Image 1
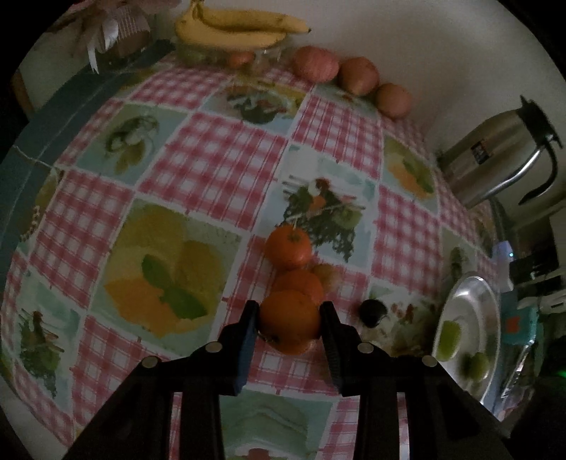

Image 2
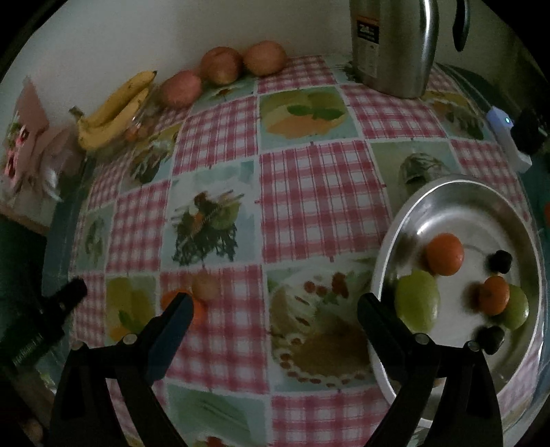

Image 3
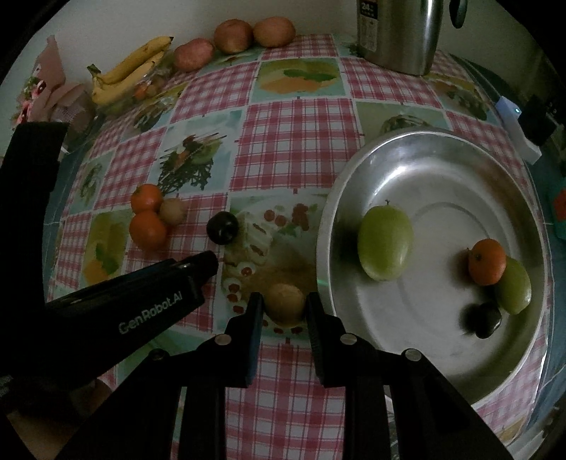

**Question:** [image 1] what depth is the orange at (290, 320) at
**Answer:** 0.101 meters.

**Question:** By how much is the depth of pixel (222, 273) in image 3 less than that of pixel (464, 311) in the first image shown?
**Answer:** 0.066 meters.

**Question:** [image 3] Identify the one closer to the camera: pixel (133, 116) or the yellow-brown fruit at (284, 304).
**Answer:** The yellow-brown fruit at (284, 304).

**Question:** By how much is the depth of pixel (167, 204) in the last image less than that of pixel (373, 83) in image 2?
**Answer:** 0.043 meters.

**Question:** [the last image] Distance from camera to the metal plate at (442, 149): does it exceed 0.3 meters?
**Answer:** No.

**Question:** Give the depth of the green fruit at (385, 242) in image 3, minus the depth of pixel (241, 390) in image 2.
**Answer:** -0.036 meters.

